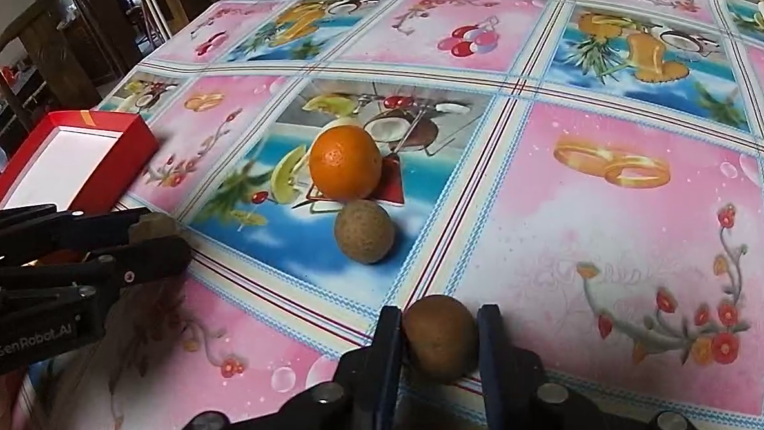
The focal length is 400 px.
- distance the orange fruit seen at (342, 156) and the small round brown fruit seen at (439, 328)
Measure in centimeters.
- 8.0 cm
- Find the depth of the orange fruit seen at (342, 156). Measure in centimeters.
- 15.0 cm
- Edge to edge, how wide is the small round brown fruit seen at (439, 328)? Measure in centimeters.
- 1.9 cm
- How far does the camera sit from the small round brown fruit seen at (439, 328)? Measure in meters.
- 0.104 m
